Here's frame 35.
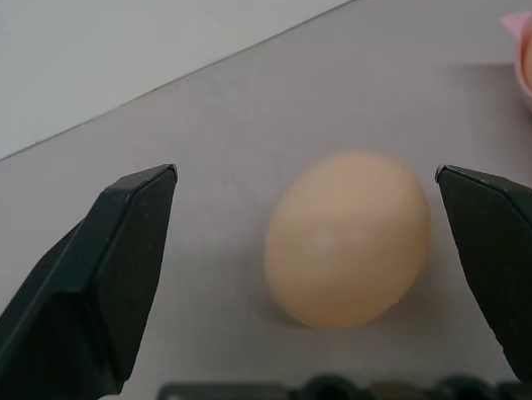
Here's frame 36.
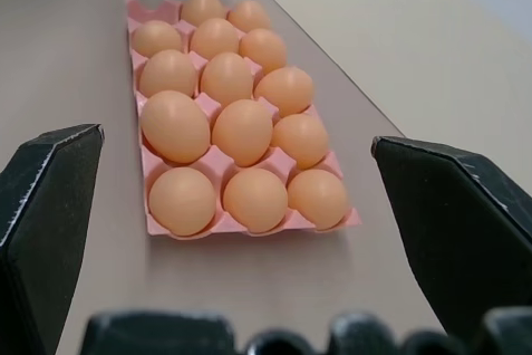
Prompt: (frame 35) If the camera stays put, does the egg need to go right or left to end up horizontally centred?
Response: Left.

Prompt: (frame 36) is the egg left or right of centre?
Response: Left.

